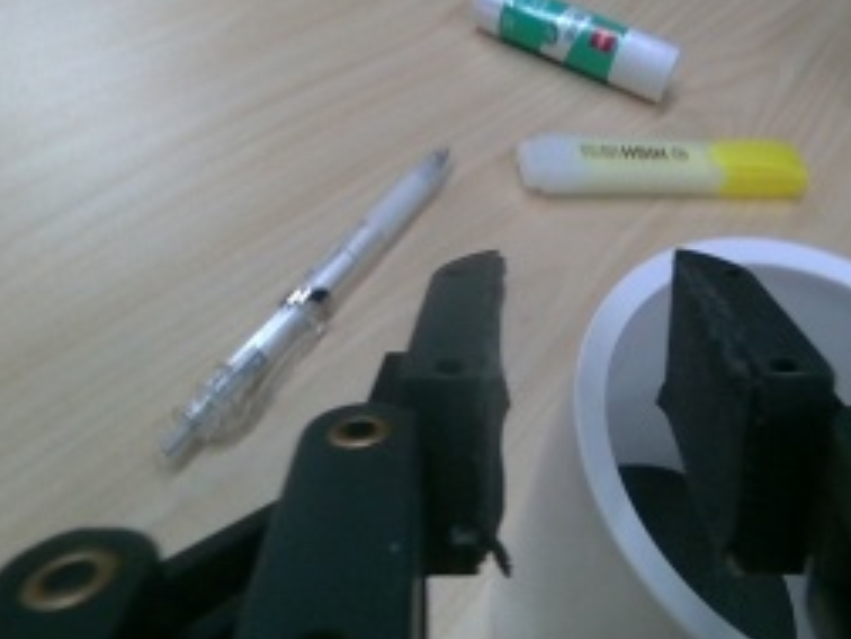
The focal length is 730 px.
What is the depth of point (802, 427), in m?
0.073
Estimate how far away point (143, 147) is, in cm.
26.1
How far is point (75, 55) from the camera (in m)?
0.285
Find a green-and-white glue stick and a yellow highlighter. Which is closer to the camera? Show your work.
Green-and-white glue stick: pixel (575, 25), depth ≈ 32.3 cm
Yellow highlighter: pixel (663, 167), depth ≈ 28.8 cm
Compare the depths: 28.8 < 32.3
Answer: yellow highlighter
